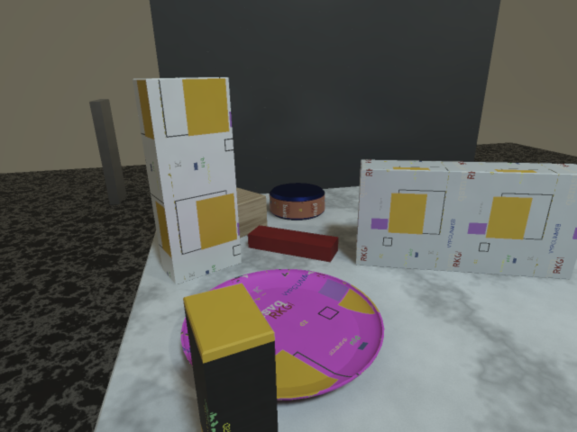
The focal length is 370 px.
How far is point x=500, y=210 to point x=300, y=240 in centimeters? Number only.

21

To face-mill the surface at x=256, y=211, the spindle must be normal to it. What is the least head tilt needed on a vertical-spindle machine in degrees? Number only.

90

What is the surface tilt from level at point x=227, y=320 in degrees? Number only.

0

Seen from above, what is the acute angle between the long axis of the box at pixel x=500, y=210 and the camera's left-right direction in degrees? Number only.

10

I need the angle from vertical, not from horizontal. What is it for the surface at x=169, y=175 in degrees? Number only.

0

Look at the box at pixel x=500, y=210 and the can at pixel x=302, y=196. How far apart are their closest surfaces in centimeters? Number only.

11

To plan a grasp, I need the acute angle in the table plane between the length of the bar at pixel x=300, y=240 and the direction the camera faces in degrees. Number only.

67

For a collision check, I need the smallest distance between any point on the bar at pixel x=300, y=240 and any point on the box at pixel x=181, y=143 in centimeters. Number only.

3

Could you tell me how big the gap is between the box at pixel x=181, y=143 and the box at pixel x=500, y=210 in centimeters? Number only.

13

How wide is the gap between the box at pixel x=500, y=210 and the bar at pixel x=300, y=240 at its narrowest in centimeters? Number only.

2

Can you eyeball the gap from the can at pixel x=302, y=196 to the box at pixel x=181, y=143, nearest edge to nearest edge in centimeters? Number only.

12

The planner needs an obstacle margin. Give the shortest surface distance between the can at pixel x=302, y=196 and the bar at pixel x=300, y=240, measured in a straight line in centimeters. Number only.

7

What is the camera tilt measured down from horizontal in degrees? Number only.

21

